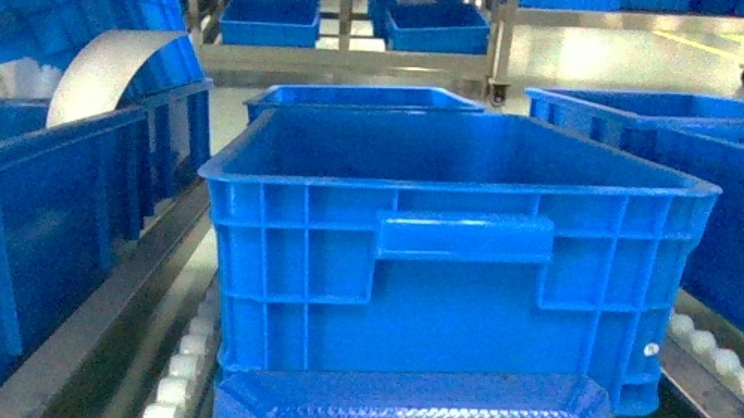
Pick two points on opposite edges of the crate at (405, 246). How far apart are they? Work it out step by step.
Real span ≈ 29.7 cm
Opposite edges: (215, 226), (679, 277)
Span in the image = √((679 - 215)² + (277 - 226)²) = 467 px
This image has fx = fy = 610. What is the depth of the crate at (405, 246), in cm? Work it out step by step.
Distance = focal length × real span / span in the image = 610 × 29.7 / 467 = 38.8 cm
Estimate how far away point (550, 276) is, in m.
0.38
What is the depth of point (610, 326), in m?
0.39
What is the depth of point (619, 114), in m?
0.79
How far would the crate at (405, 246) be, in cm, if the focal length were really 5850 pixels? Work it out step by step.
Distance = focal length × real span / span in the image = 5850 × 29.7 / 467 = 372.0 cm
